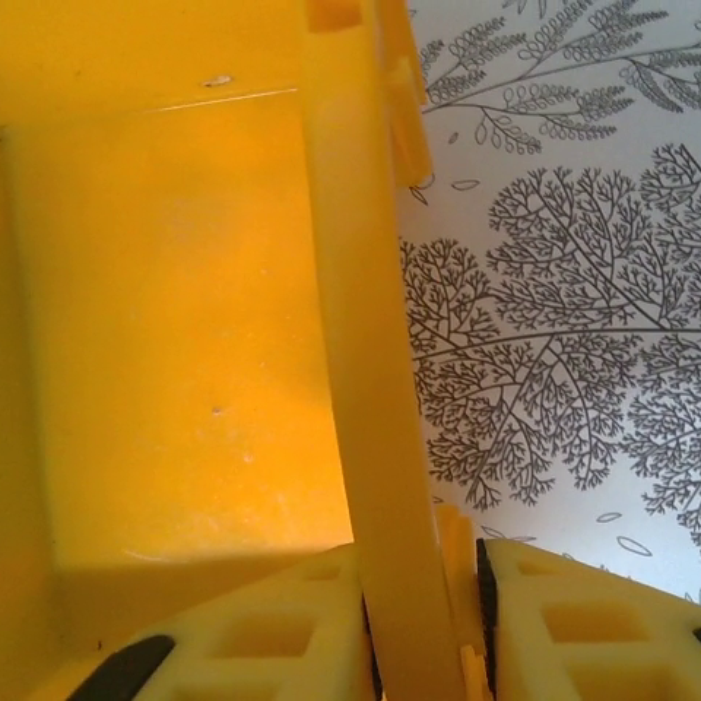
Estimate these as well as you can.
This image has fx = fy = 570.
whats the distance to the orange-yellow bin located at (145,451) from the gripper fingers
Use cm. Return JSON.
Answer: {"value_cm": 9.1}
